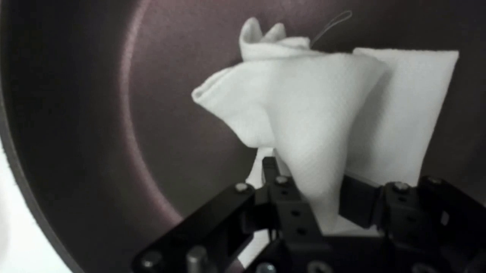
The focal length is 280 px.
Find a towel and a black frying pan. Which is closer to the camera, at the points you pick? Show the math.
Towel: at (289, 98), depth ~ 13.1 cm
Black frying pan: at (122, 154), depth ~ 18.6 cm
Compare the depths: 13.1 < 18.6
Closer: towel
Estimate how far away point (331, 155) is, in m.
0.125
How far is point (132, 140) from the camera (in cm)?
18.8
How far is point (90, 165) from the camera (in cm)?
17.4
